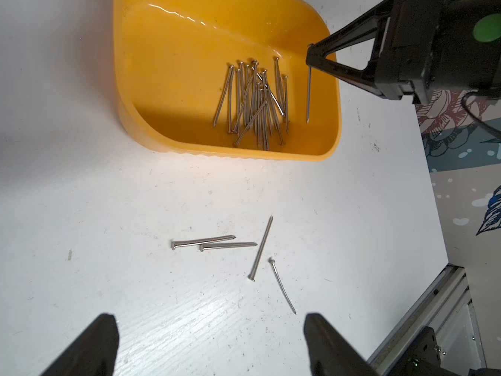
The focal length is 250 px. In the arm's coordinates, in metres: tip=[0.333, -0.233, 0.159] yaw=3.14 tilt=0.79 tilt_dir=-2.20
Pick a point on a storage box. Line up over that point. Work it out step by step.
Storage box: pixel (187, 61)
Where the gripper would land: (127, 266)
Error right in the image ≈ 0.052 m
Error up in the image ≈ 0.194 m
Image right, in the arm's axes = (cos(yaw), sin(yaw)) = (cos(3.14), sin(3.14)) = (-1.000, 0.002)
Image up, in the arm's axes = (-sin(yaw), cos(yaw)) = (-0.002, -1.000)
Move = error right × image right + error up × image up = 0.052 × (-1.000, 0.002) + 0.194 × (-0.002, -1.000) = (-0.052, -0.194) m
New position = tip + move = (0.333, -0.233) + (-0.052, -0.194) = (0.281, -0.427) m
Distance to move = √((-0.052)² + (-0.194)²) = 0.201 m
Already lined up (within 0.02 m)? 0.201 ≥ 0.02, so no
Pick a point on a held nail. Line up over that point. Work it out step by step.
Held nail: pixel (308, 91)
Where the gripper would land: (127, 266)
Error right in the image ≈ 0.193 m
Error up in the image ≈ 0.181 m
Image right, in the arm's axes = (cos(yaw), sin(yaw)) = (cos(3.14), sin(3.14)) = (-1.000, 0.002)
Image up, in the arm's axes = (-sin(yaw), cos(yaw)) = (-0.002, -1.000)
Move = error right × image right + error up × image up = 0.193 × (-1.000, 0.002) + 0.181 × (-0.002, -1.000) = (-0.193, -0.181) m
New position = tip + move = (0.333, -0.233) + (-0.193, -0.181) = (0.140, -0.414) m
Distance to move = √((-0.193)² + (-0.181)²) = 0.265 m
Already lined up (within 0.02 m)? 0.265 ≥ 0.02, so no
